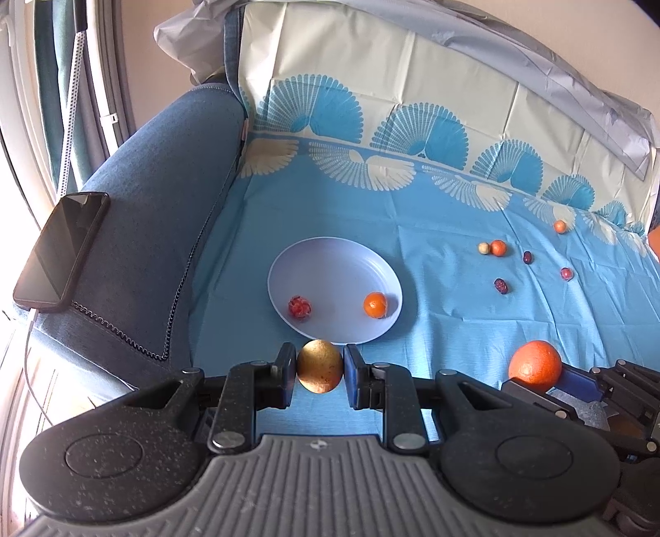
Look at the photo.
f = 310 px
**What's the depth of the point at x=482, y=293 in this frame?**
494 millimeters.

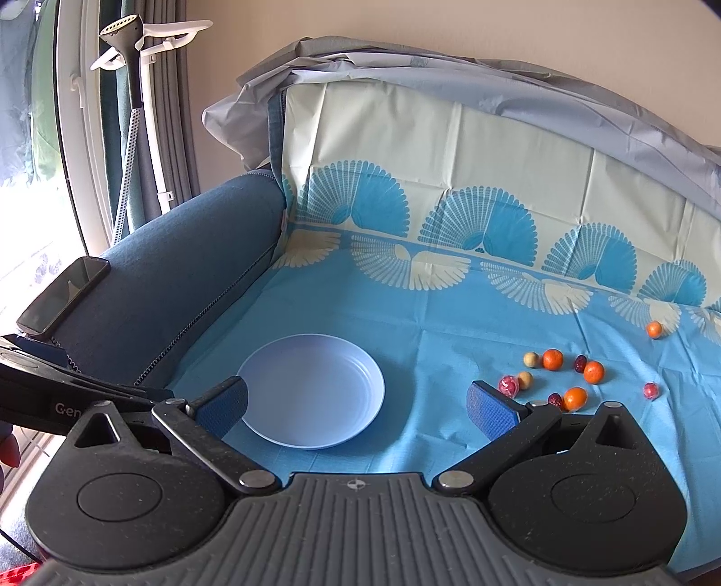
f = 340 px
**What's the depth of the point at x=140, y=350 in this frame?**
373 millimeters.

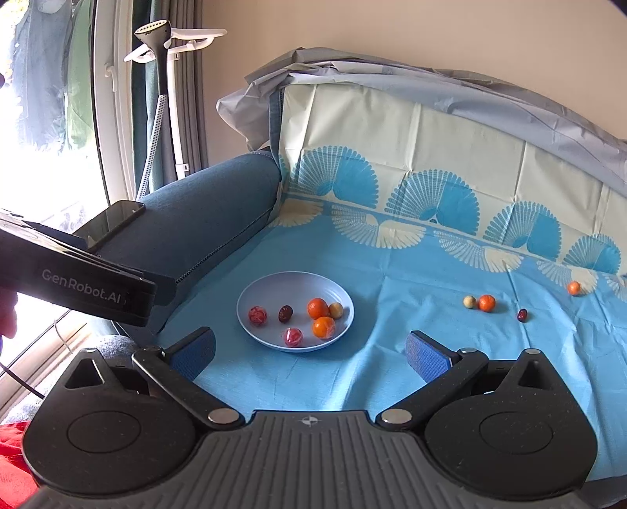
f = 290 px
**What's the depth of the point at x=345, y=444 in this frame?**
49 millimeters.

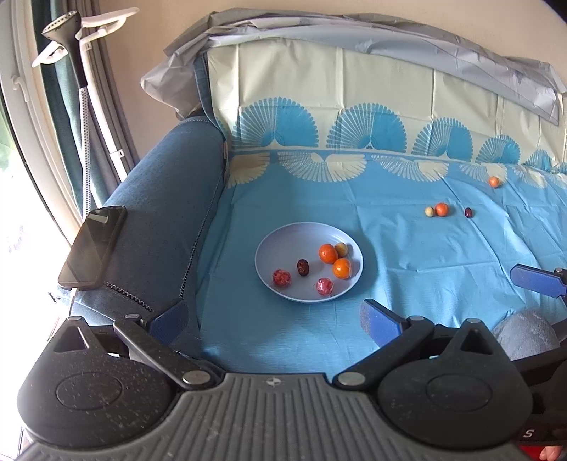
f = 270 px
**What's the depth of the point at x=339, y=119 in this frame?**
722 millimeters.

